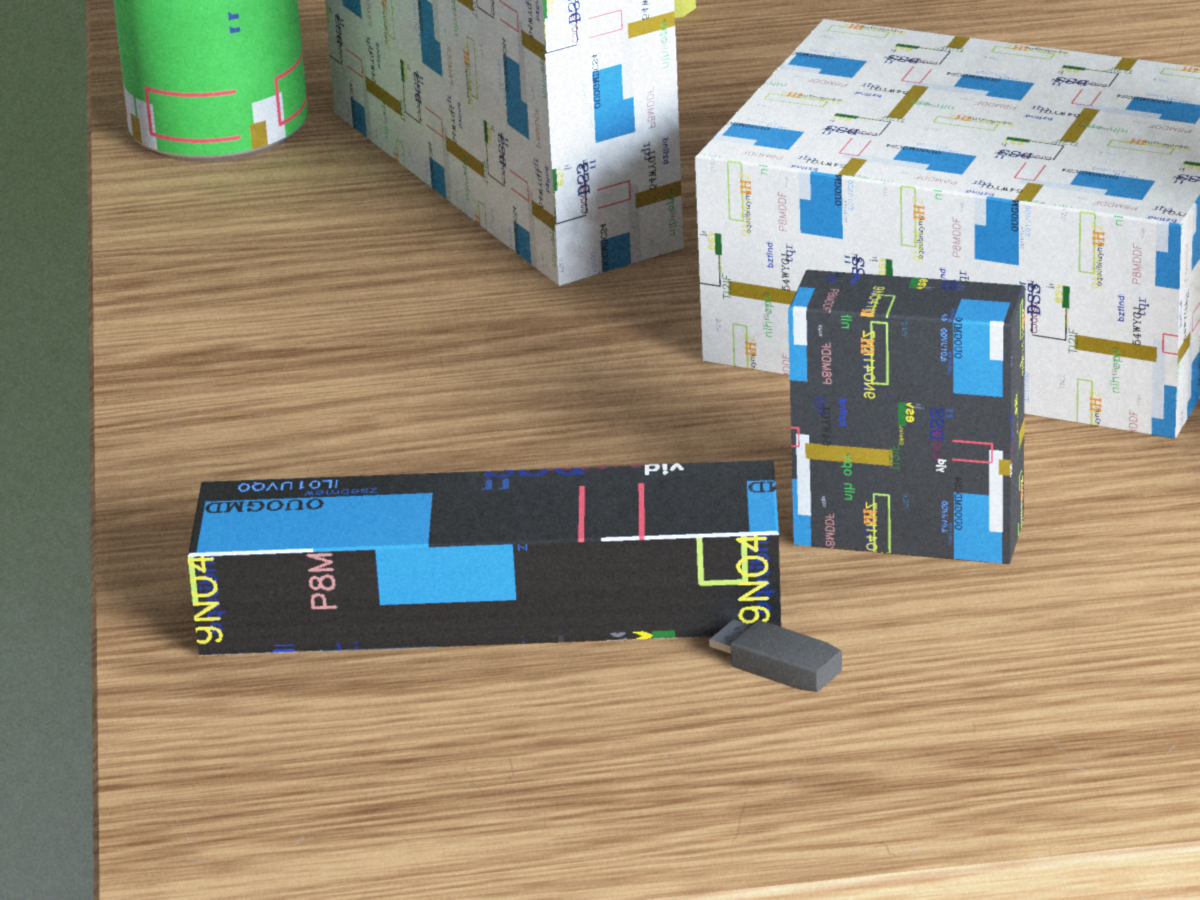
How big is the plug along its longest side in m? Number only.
0.04
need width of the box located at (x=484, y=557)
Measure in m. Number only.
0.06
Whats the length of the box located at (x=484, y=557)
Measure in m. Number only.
0.19
